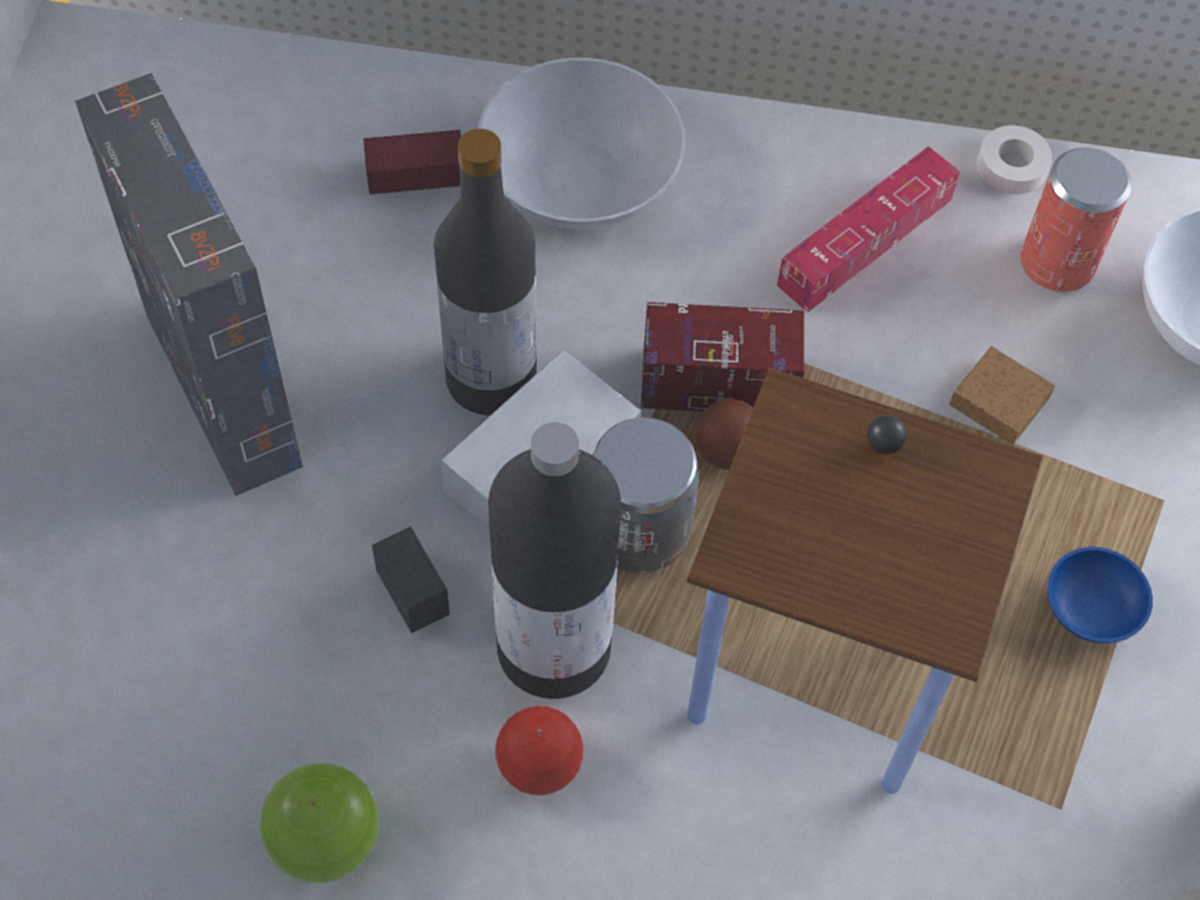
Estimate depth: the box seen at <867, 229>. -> ~1.58 m
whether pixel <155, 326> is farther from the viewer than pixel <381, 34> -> No
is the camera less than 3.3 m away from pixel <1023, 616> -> Yes
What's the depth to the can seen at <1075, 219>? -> ~1.52 m
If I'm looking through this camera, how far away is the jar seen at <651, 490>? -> ~1.38 m
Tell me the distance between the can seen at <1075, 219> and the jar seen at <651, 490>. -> ~0.43 m
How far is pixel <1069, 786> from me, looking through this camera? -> ~1.39 m
